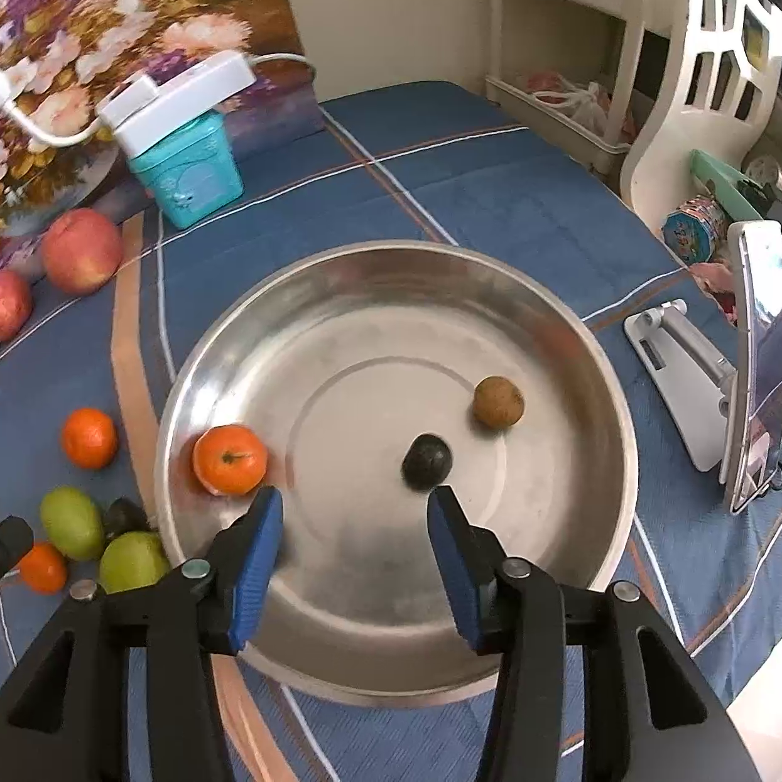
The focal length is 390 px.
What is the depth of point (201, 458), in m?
0.178
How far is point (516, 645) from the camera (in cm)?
5.3
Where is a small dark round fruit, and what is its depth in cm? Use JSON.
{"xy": [428, 457], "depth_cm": 17.1}
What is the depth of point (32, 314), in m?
0.296
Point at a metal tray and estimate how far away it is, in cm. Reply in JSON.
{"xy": [362, 349], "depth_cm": 22.2}
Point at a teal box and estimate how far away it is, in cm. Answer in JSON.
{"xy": [191, 173], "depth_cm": 25.5}
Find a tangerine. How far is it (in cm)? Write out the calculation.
Pixel: (229, 454)
Endpoints: (229, 424), (229, 494)
Span in pixels = 494 - 424 = 70 px
Physical span ~ 3.4 cm
Distance from the camera = focal length * physical span / span in pixels = 390 * 3.4 / 70 = 18.9 cm
